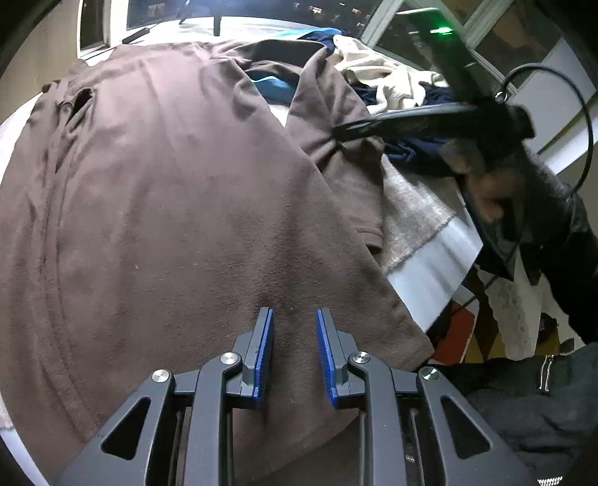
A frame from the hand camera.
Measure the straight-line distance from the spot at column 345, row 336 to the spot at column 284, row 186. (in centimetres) It's about 10.4 centimetres.
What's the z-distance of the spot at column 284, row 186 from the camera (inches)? Depth: 6.0 inches.
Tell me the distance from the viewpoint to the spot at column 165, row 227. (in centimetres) Maybe 12.3 centimetres.
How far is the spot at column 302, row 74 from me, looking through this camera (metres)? Approximately 0.184 metres.
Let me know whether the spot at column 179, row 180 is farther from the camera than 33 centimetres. Nope.
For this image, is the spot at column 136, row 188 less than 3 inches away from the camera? Nope.
